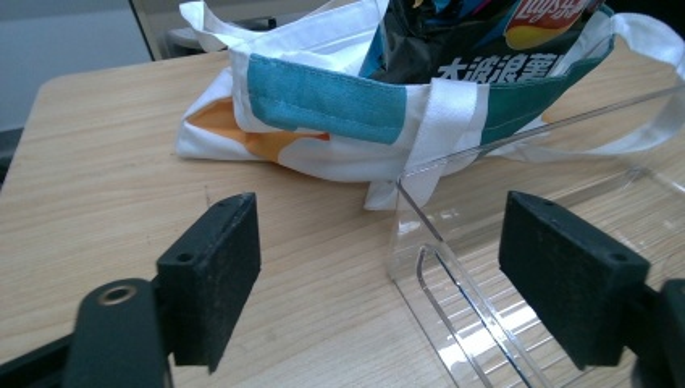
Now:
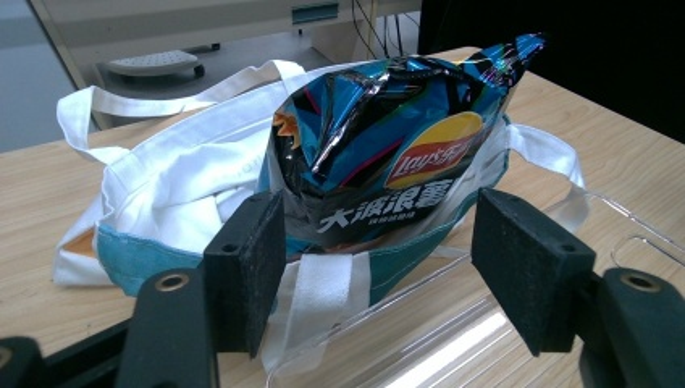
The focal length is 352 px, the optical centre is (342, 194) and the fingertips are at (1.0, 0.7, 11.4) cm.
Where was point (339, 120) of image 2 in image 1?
out of view
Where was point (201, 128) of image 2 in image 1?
[299, 36]
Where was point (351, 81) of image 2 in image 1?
out of view
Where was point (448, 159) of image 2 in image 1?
[565, 14]
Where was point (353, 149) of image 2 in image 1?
out of view
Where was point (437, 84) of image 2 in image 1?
out of view
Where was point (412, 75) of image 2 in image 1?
out of view
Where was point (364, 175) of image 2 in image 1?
[493, 8]
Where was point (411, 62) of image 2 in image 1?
out of view
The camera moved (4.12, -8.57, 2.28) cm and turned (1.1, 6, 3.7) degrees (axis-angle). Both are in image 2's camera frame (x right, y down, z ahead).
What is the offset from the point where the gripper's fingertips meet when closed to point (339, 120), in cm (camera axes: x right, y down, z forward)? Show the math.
Same point in image 1: out of view, so can't triangulate
Depth by eye ≈ 14.2 cm
Right of the camera = (x - centre x) × depth / focal length = (339 - 342) × 14.2 / 352 = -0.1 cm
Down from the camera = (y - centre y) × depth / focal length = (120 - 194) × 14.2 / 352 = -3.0 cm
From the fingertips = (right, down, depth) - fingertips = (-0.1, -3.0, 14.2) - (1.0, 0.7, 11.4) = (-1.1, -3.7, 2.8) cm
Between the fingers? no
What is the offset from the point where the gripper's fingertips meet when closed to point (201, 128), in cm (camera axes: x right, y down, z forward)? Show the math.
Same point in image 1: (299, 36)
Lens distortion: small
Without the rotation = (299, 36) rotated by (-1.1, -6, -3.7) degrees = (251, 45)
Parallax in y = 45 - 128 = -83 px
Pixels from centre = 45 - 194 = -149 px
Depth = (focal length × move down - pixels from centre × move ahead) / parallax = (352 × (-8.57) - (-149) × 2.28) / (-83) = (-3016.64 - (-339.72)) / (-83) = -2676.92 / (-83) = 32.3 cm
Right of the camera ≈ -13.1 cm
Down from the camera ≈ -6.1 cm
From the fingertips = (right, down, depth) - fingertips = (-13.1, -6.1, 32.3) - (1.0, 0.7, 11.4) = (-14.1, -6.8, 20.9) cm
Between the fingers? no
